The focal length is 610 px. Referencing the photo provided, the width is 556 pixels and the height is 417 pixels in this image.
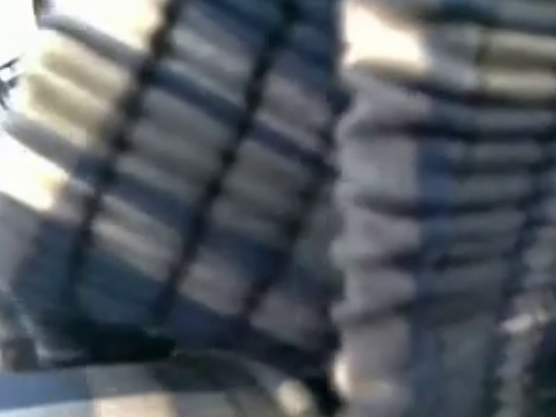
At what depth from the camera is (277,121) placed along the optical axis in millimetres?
68

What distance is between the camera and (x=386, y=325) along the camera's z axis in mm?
61

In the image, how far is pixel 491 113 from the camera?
0.199 feet

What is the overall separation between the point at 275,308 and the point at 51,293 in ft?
0.08

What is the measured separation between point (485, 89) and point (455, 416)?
33 mm

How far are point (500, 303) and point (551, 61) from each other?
26 millimetres

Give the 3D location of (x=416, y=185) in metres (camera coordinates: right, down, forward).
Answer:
(0.014, -0.002, 0.061)

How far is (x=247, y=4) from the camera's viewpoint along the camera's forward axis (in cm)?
6.7

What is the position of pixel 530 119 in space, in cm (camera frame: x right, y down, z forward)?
(2.6, -0.9, 6.1)

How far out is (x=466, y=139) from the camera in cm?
6.2

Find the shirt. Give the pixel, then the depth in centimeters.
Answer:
[466, 387], 6.1 centimeters

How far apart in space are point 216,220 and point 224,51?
0.060 feet

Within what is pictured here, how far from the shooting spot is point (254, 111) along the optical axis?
0.07 meters

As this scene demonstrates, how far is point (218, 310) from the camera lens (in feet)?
0.23

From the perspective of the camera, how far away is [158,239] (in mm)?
70
